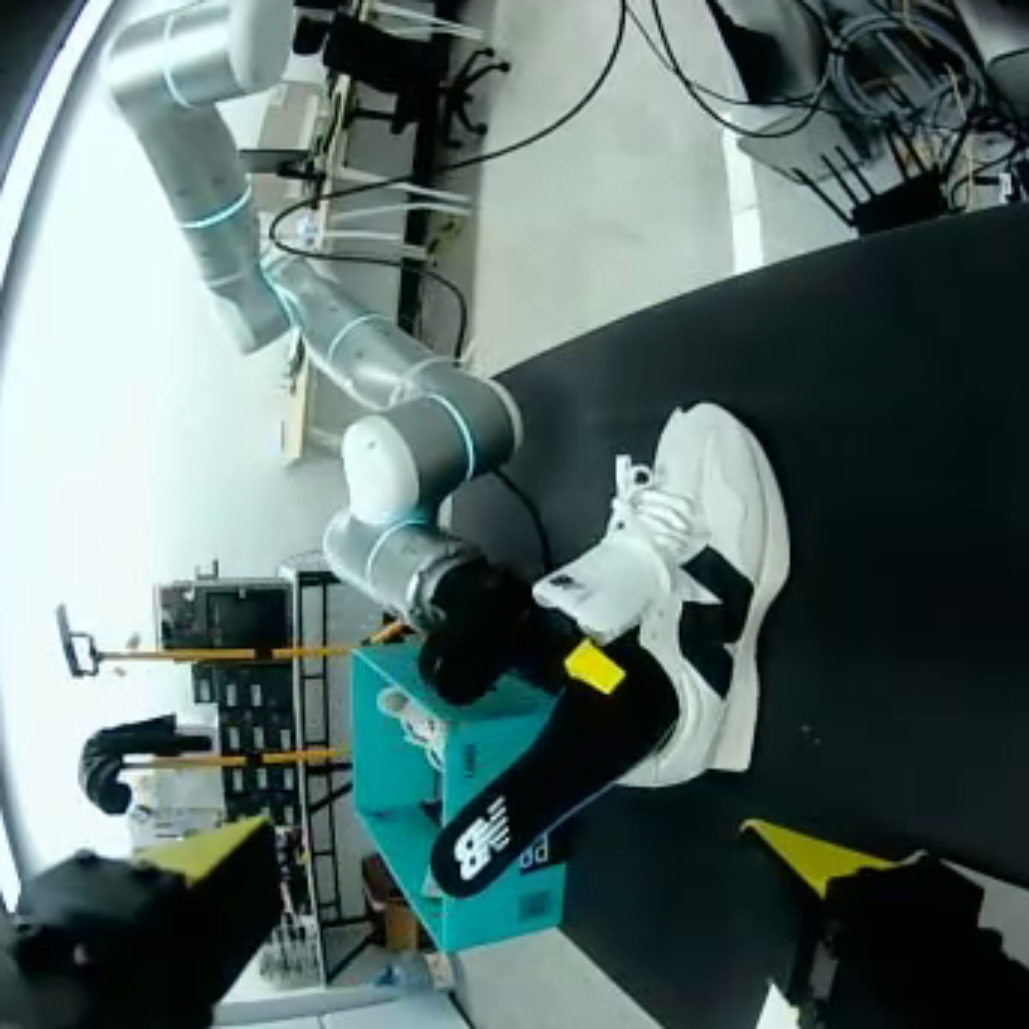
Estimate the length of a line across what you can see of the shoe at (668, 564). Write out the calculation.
Actual span ≈ 23.5 cm
Edges: (620, 462), (752, 741)
Span in the image = √((752 − 620)² + (741 − 462)²) = 309 px
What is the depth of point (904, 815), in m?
0.33
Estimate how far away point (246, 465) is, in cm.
311.8
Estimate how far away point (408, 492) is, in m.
0.57
